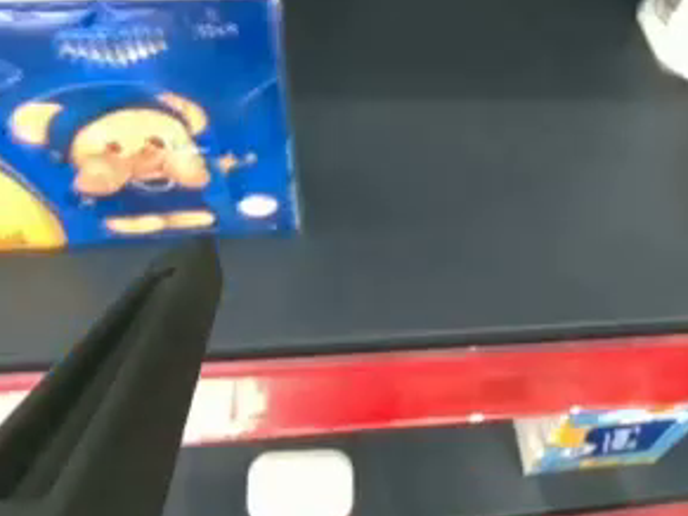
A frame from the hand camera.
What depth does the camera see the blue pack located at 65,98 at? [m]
0.284 m, roughly.
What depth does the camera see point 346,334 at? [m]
0.354 m, roughly.
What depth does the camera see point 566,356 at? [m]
0.357 m, roughly.
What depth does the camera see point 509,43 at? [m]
0.442 m, roughly.
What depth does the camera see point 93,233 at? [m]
0.361 m, roughly.
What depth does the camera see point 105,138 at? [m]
0.303 m, roughly.
